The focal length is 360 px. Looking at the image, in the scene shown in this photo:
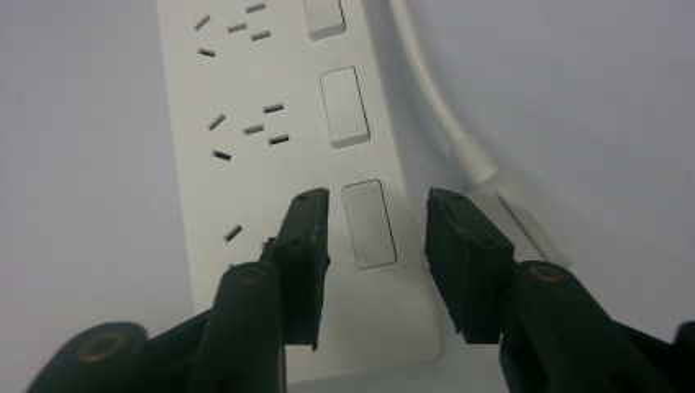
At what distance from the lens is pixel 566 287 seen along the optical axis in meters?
0.064

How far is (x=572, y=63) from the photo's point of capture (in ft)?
0.468

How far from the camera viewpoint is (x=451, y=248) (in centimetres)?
8.1

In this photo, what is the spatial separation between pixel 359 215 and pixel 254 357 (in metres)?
0.078

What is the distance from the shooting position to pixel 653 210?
0.131 metres

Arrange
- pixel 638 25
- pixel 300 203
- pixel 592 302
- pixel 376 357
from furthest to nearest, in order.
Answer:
pixel 638 25 → pixel 376 357 → pixel 300 203 → pixel 592 302

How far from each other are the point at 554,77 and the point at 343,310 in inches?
4.87

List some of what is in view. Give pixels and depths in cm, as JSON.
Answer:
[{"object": "end switch", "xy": [369, 223], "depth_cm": 12.4}]

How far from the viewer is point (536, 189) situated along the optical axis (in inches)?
5.48

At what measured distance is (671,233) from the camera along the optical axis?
129mm

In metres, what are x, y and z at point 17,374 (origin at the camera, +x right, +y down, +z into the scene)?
(-0.154, 0.084, 0.167)

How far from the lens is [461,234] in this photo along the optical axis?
0.249 feet

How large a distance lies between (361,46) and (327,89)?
0.81 inches

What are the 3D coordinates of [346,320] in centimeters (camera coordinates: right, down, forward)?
(0.0, 4.3, 12.2)

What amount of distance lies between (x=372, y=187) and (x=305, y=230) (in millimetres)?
53

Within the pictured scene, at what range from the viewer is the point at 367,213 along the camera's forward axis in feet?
0.408

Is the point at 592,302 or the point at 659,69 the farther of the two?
the point at 659,69

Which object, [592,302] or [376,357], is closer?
[592,302]
